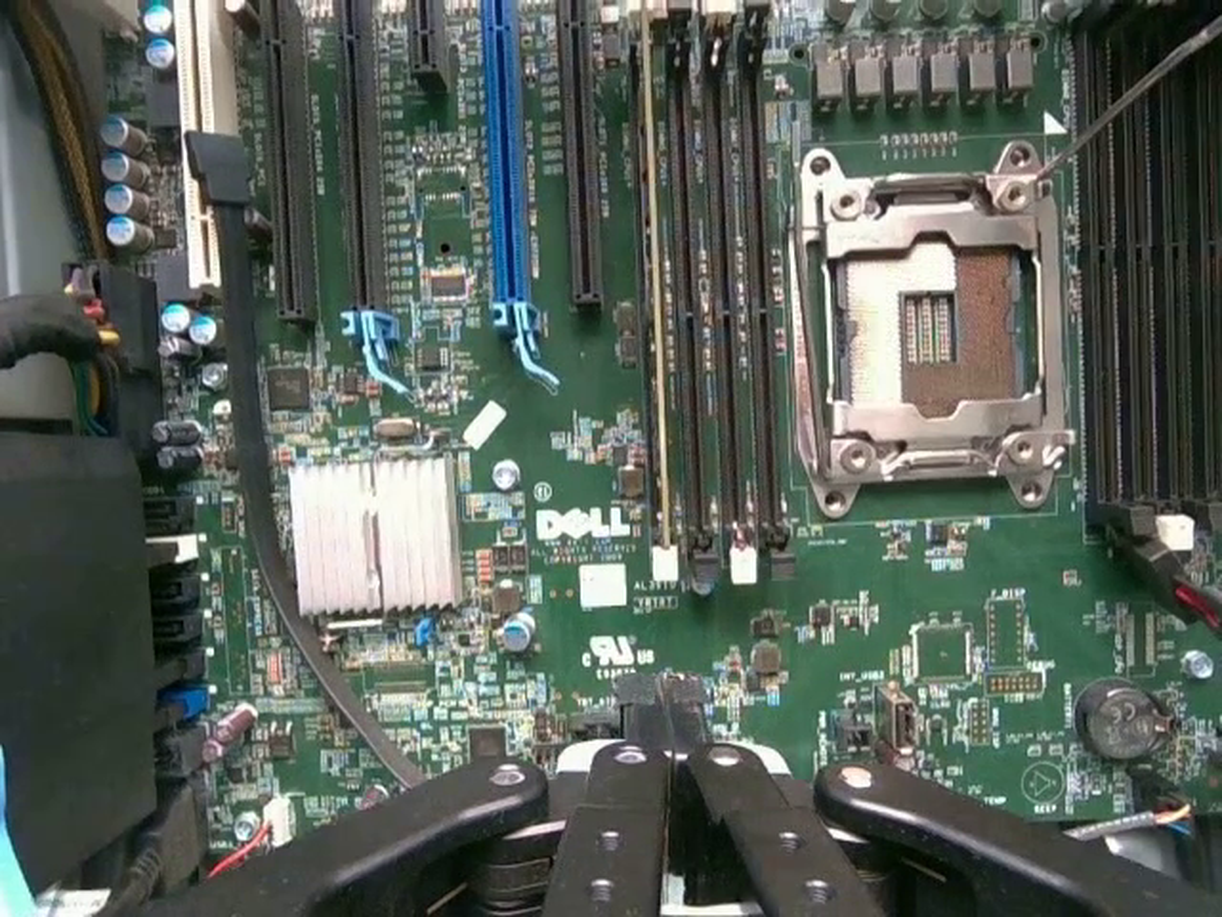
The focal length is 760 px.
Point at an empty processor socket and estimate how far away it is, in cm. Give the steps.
Pixel: (936, 335)
Opposite edges: (922, 177), (937, 478)
Size in pixels = sqrt((937 - 922)^2 + (478 - 177)^2) = 301 px
Physical size: about 8.4 cm
Depth = focal length * physical size / size in pixels = 760 * 8.4 / 301 = 21.2 cm
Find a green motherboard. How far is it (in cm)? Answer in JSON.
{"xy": [573, 631], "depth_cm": 21.7}
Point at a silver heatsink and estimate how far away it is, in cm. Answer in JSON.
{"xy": [373, 535], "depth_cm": 21.0}
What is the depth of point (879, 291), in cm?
21.0
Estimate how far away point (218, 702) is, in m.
0.220
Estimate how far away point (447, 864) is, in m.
0.092
